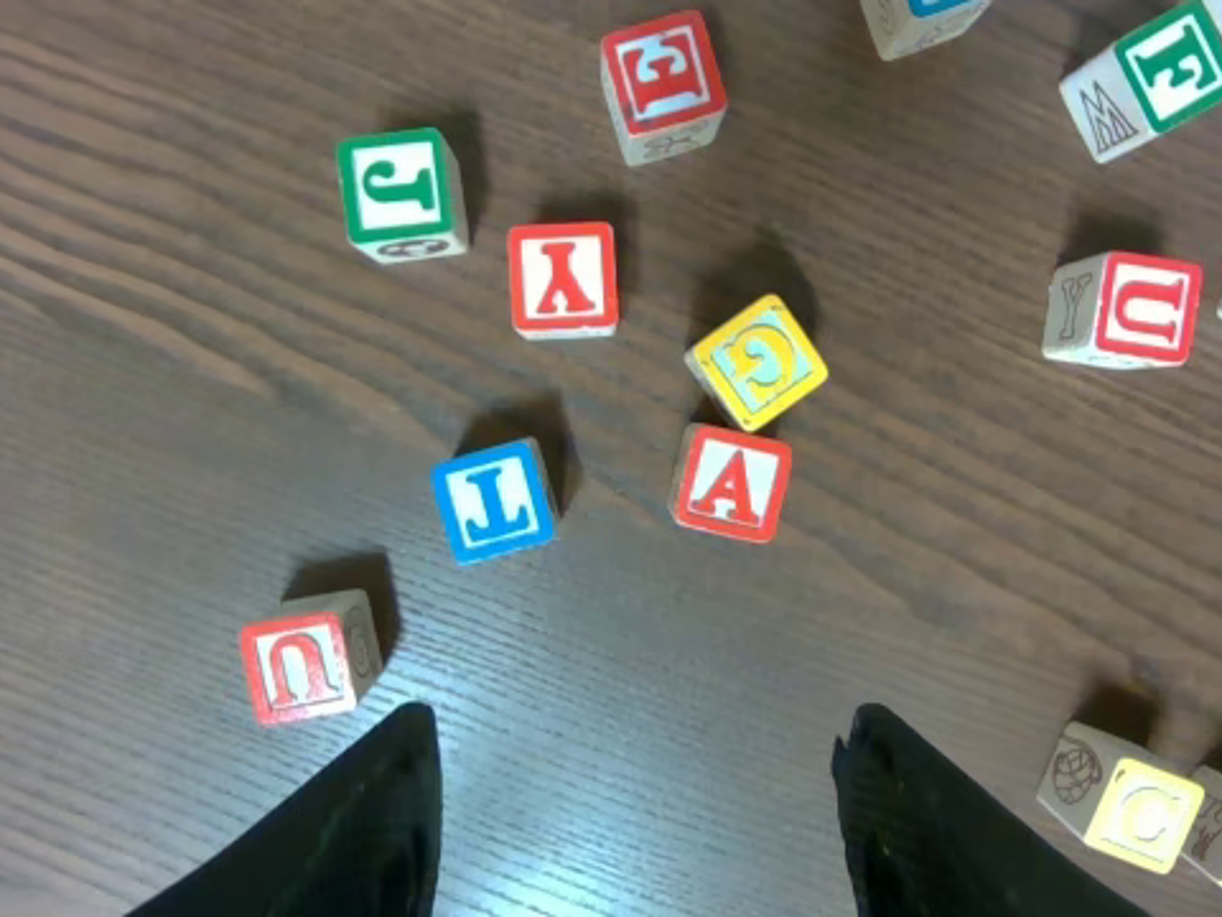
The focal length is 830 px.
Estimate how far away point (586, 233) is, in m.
0.236
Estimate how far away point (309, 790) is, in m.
0.072
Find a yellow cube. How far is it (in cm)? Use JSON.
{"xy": [757, 365], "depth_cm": 24.0}
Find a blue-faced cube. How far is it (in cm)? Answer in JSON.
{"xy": [495, 500], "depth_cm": 24.0}
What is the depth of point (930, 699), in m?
0.280
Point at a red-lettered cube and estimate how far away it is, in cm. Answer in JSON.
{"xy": [563, 258], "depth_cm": 23.6}
